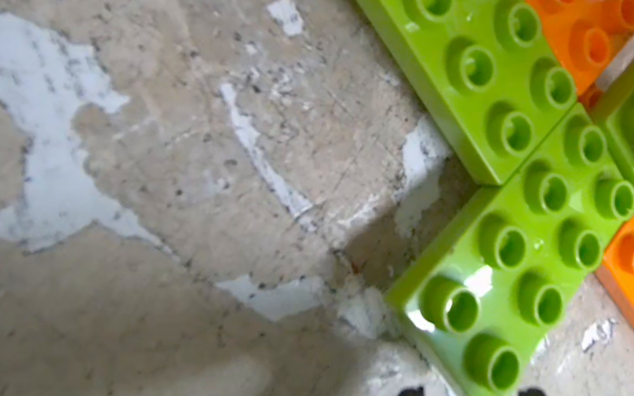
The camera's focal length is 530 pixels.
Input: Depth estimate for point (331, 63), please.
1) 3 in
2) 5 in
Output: 2)
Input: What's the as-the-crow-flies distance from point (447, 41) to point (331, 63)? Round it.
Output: 1 in
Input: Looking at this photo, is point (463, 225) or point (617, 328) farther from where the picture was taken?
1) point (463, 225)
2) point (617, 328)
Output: 2)
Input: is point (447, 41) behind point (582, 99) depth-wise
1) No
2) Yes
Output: 1)
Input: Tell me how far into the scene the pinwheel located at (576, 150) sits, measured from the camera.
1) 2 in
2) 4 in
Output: 2)
